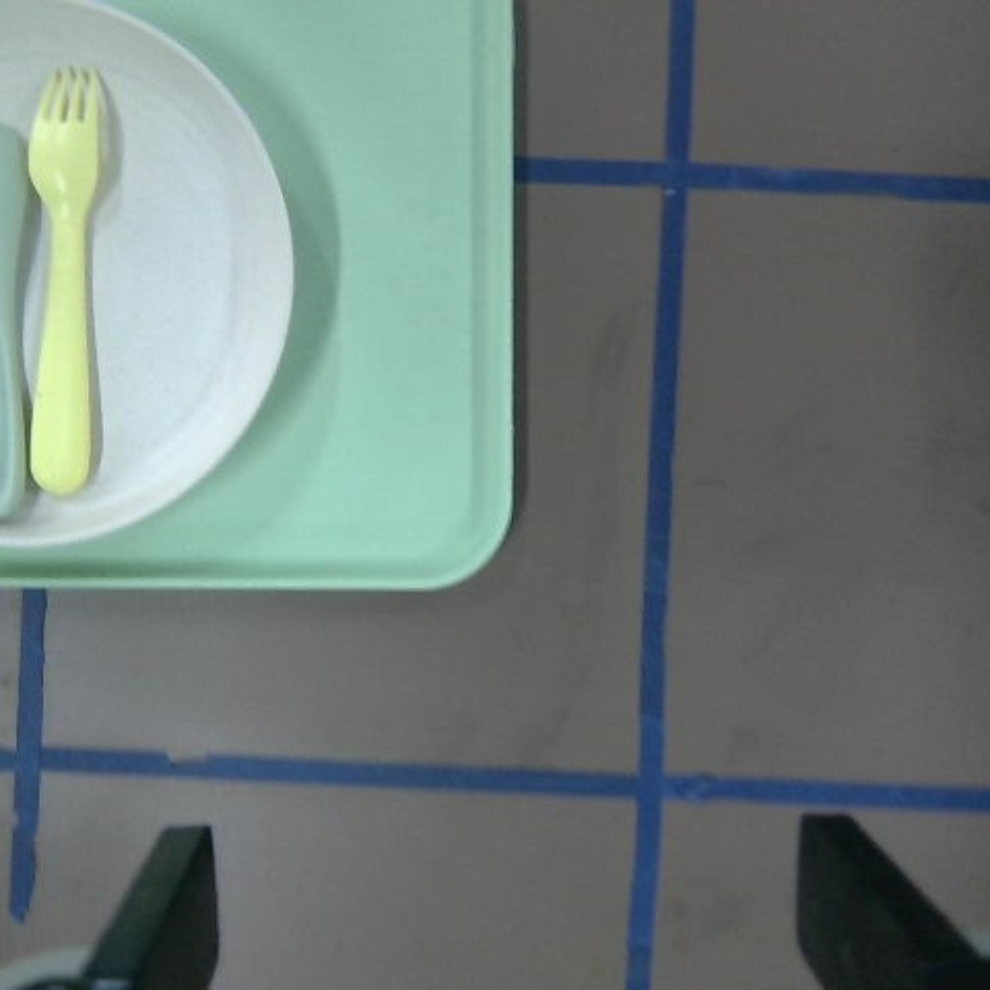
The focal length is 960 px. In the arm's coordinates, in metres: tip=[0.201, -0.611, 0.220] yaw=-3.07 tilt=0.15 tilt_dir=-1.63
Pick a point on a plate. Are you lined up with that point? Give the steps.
Plate: pixel (199, 267)
Where the gripper would land: (456, 668)
Error right in the image ≈ -0.095 m
Error up in the image ≈ 0.157 m
Image right, in the arm's axes = (cos(yaw), sin(yaw)) = (cos(-3.07), sin(-3.07)) = (-0.997, -0.072)
Image up, in the arm's axes = (-sin(yaw), cos(yaw)) = (0.072, -0.997)
Move = error right · image right + error up · image up = -0.095 · (-0.997, -0.072) + 0.157 · (0.072, -0.997) = (0.106, -0.150) m
New position = tip + move = (0.201, -0.611) + (0.106, -0.150) = (0.307, -0.761) m
Length of the move = √(0.106² + (-0.150)²) = 0.184 m
Lined up (within 0.02 m)? 0.184 ≥ 0.02, so no
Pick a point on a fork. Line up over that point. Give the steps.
Fork: pixel (67, 312)
Where the gripper would land: (456, 668)
Error right in the image ≈ -0.144 m
Error up in the image ≈ 0.140 m
Image right, in the arm's axes = (cos(yaw), sin(yaw)) = (cos(-3.07), sin(-3.07)) = (-0.997, -0.072)
Image up, in the arm's axes = (-sin(yaw), cos(yaw)) = (0.072, -0.997)
Move = error right · image right + error up · image up = -0.144 · (-0.997, -0.072) + 0.140 · (0.072, -0.997) = (0.154, -0.129) m
New position = tip + move = (0.201, -0.611) + (0.154, -0.129) = (0.355, -0.740) m
Length of the move = √(0.154² + (-0.129)²) = 0.201 m
Already lined up (within 0.02 m)? 0.201 ≥ 0.02, so no
